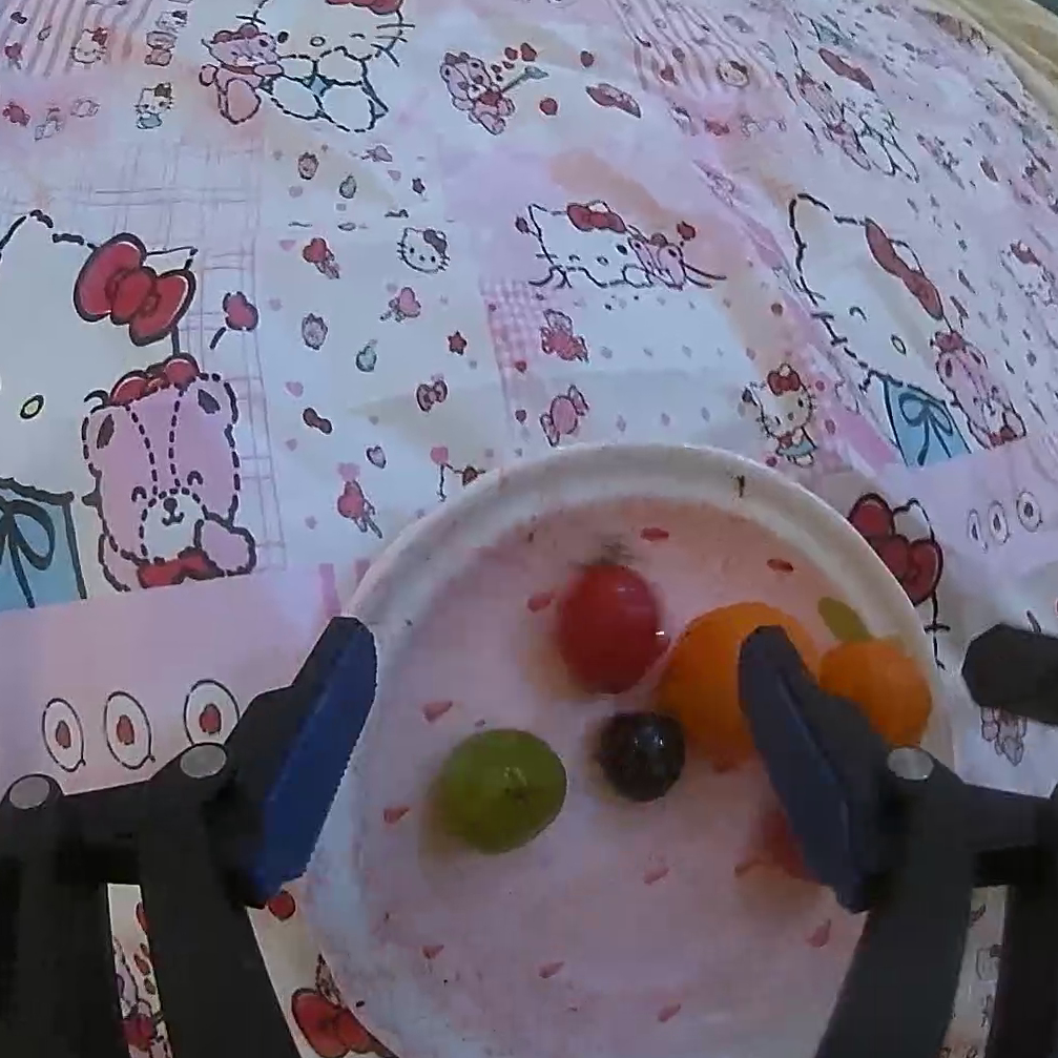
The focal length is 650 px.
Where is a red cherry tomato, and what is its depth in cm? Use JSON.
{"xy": [604, 626], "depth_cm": 16.3}
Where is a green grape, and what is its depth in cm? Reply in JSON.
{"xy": [502, 787], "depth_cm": 13.3}
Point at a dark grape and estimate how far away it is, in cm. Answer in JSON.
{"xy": [640, 753], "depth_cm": 15.8}
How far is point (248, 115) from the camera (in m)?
0.201
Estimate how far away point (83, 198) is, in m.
0.164
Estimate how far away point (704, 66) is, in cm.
30.3
